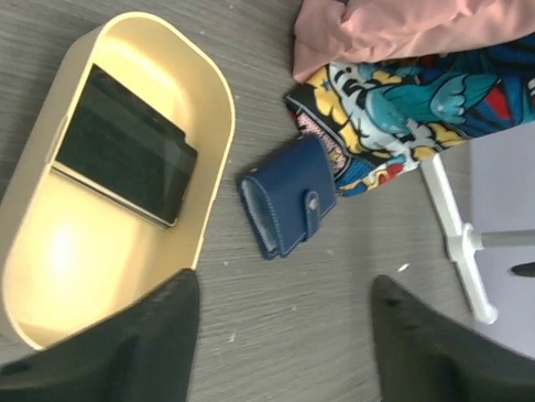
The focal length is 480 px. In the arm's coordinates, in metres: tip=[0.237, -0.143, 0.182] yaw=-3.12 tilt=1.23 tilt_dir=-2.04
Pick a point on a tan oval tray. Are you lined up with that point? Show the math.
Tan oval tray: at (75, 256)
Going straight down, the gripper lands at: (35, 275)
Gap right in the picture: about 0.022 m
Gap up in the picture: about 0.011 m
Picture right, in the arm's axes = (cos(yaw), sin(yaw)) = (cos(-3.12), sin(-3.12)) = (-1.000, -0.022)
Picture up, in the arm's axes = (-sin(yaw), cos(yaw)) = (0.022, -1.000)
Move = gap right * picture right + gap up * picture up = 0.022 * (-1.000, -0.022) + 0.011 * (0.022, -1.000) = (-0.022, -0.011) m
New position = tip + move = (0.237, -0.143) + (-0.022, -0.011) = (0.215, -0.154) m
Distance to move = sqrt((-0.022)^2 + (-0.011)^2) = 0.025 m
Lined up (within 0.02 m)? 0.025 >= 0.02, so no
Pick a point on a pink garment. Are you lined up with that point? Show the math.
Pink garment: at (437, 2)
Going straight down, the gripper lands at: (35, 275)
Gap right in the picture: about 0.198 m
Gap up in the picture: about 0.190 m
Picture right, in the arm's axes = (cos(yaw), sin(yaw)) = (cos(-3.12), sin(-3.12)) = (-1.000, -0.022)
Picture up, in the arm's axes = (-sin(yaw), cos(yaw)) = (0.022, -1.000)
Move = gap right * picture right + gap up * picture up = 0.198 * (-1.000, -0.022) + 0.190 * (0.022, -1.000) = (-0.194, -0.194) m
New position = tip + move = (0.237, -0.143) + (-0.194, -0.194) = (0.043, -0.337) m
Distance to move = sqrt((-0.194)^2 + (-0.194)^2) = 0.274 m
Lined up (within 0.02 m)? 0.274 >= 0.02, so no
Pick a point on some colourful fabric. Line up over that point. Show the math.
Colourful fabric: at (395, 110)
Going straight down, the gripper lands at: (35, 275)
Gap right in the picture: about 0.309 m
Gap up in the picture: about 0.159 m
Picture right, in the arm's axes = (cos(yaw), sin(yaw)) = (cos(-3.12), sin(-3.12)) = (-1.000, -0.022)
Picture up, in the arm's axes = (-sin(yaw), cos(yaw)) = (0.022, -1.000)
Move = gap right * picture right + gap up * picture up = 0.309 * (-1.000, -0.022) + 0.159 * (0.022, -1.000) = (-0.306, -0.166) m
New position = tip + move = (0.237, -0.143) + (-0.306, -0.166) = (-0.069, -0.309) m
Distance to move = sqrt((-0.306)^2 + (-0.166)^2) = 0.348 m
Lined up before the move (within 0.02 m)? 0.348 >= 0.02, so no
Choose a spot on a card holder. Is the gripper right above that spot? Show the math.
Card holder: at (288, 185)
Going straight down, the gripper lands at: (35, 275)
Gap right in the picture: about 0.188 m
Gap up in the picture: about 0.071 m
Picture right, in the arm's axes = (cos(yaw), sin(yaw)) = (cos(-3.12), sin(-3.12)) = (-1.000, -0.022)
Picture up, in the arm's axes = (-sin(yaw), cos(yaw)) = (0.022, -1.000)
Move = gap right * picture right + gap up * picture up = 0.188 * (-1.000, -0.022) + 0.071 * (0.022, -1.000) = (-0.186, -0.075) m
New position = tip + move = (0.237, -0.143) + (-0.186, -0.075) = (0.051, -0.218) m
Distance to move = sqrt((-0.186)^2 + (-0.075)^2) = 0.201 m
Lined up (within 0.02 m)? 0.201 >= 0.02, so no
